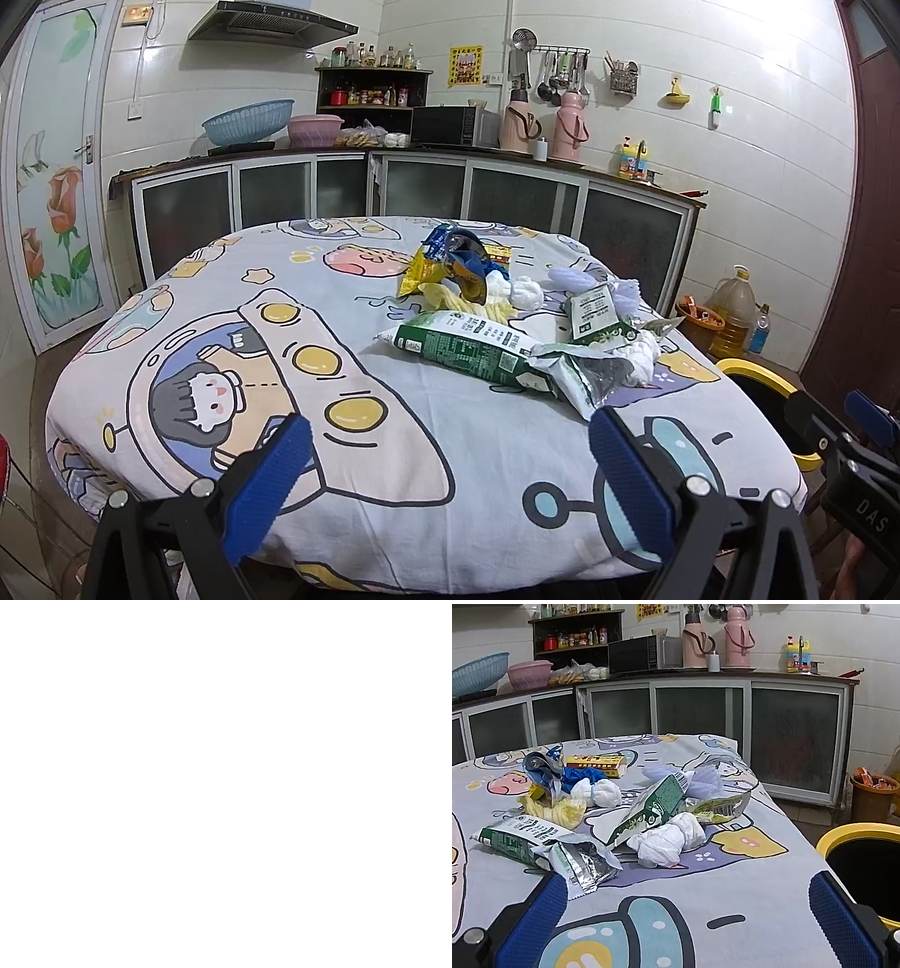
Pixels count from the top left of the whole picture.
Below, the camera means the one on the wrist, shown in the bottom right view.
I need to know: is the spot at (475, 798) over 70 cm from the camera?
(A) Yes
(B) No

(B)

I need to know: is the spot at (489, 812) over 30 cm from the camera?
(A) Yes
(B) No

(A)

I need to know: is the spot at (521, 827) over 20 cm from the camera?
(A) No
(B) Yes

(B)

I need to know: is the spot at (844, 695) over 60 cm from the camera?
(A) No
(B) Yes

(B)

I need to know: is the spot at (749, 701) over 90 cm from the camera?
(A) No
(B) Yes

(B)

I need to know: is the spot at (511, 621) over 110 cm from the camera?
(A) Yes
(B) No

(A)

